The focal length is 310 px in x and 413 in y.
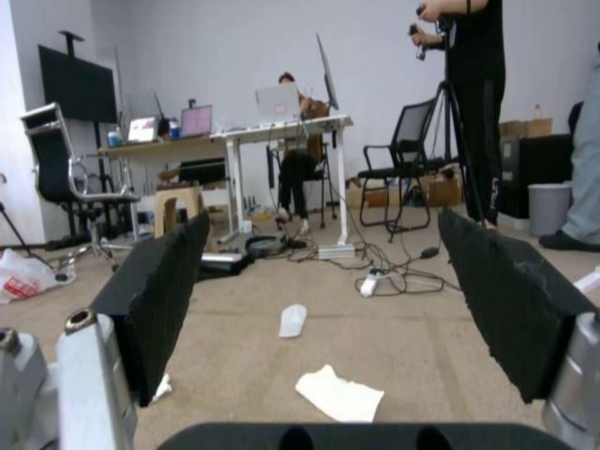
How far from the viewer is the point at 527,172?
2429 millimetres

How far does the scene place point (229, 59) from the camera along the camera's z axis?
473.8cm

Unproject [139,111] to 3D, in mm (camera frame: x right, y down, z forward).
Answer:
(-2496, -1323, 4704)

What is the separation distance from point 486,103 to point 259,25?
3599 mm

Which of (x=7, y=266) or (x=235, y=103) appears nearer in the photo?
(x=7, y=266)

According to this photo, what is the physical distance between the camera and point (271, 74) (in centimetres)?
460.2

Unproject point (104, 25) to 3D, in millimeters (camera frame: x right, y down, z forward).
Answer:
(-3395, -2582, 5232)

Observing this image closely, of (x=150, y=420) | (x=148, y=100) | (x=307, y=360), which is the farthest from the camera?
(x=148, y=100)

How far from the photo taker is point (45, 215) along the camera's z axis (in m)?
3.541

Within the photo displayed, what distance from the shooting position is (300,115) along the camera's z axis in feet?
8.408

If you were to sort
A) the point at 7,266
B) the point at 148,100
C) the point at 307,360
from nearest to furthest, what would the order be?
the point at 307,360 → the point at 7,266 → the point at 148,100

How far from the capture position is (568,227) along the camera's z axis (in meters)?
1.765

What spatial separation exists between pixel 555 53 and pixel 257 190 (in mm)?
4091

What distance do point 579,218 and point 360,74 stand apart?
309.9 cm

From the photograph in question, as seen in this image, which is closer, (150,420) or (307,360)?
(150,420)

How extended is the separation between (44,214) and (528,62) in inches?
235.31

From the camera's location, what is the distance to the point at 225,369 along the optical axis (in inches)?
39.93

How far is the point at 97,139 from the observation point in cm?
407.6

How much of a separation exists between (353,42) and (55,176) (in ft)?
11.953

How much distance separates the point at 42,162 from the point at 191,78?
10.201 ft

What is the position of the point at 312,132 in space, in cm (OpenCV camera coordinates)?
(10.2, -59.1, 258.1)

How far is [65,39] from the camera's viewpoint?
3736 millimetres

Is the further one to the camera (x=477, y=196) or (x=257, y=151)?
(x=257, y=151)
